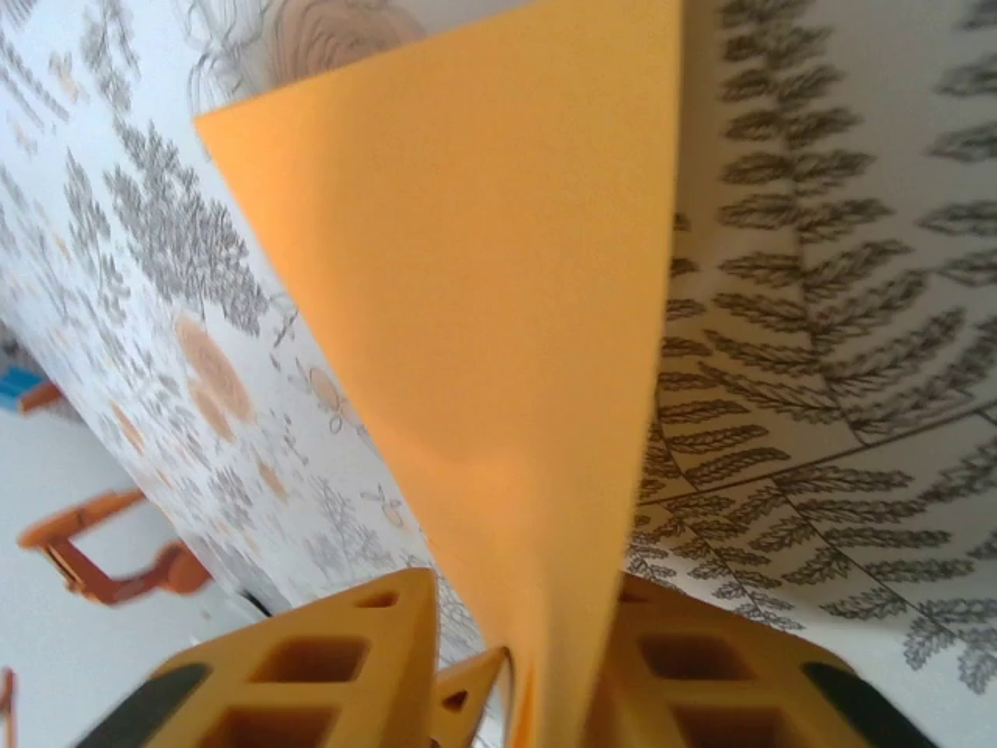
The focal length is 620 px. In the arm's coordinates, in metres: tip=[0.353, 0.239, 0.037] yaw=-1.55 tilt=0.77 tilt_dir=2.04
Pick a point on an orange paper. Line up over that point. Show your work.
Orange paper: at (455, 195)
Going straight down, the gripper lands at: (526, 572)
Error right in the picture ≈ -0.022 m
Error up in the picture ≈ 0.052 m
Picture right, in the arm's axes = (cos(yaw), sin(yaw)) = (cos(-1.55), sin(-1.55)) = (0.021, -1.000)
Picture up, in the arm's axes = (-sin(yaw), cos(yaw)) = (1.000, 0.021)
Move = error right × picture right + error up × picture up = -0.022 × (0.021, -1.000) + 0.052 × (1.000, 0.021) = (0.052, 0.023) m
Goal = tip + move = (0.353, 0.239) + (0.052, 0.023) = (0.405, 0.262) m
Length of the move = √(0.052² + 0.023²) = 0.057 m
Lined up already (within 0.02 m)? 0.057 ≥ 0.02, so no
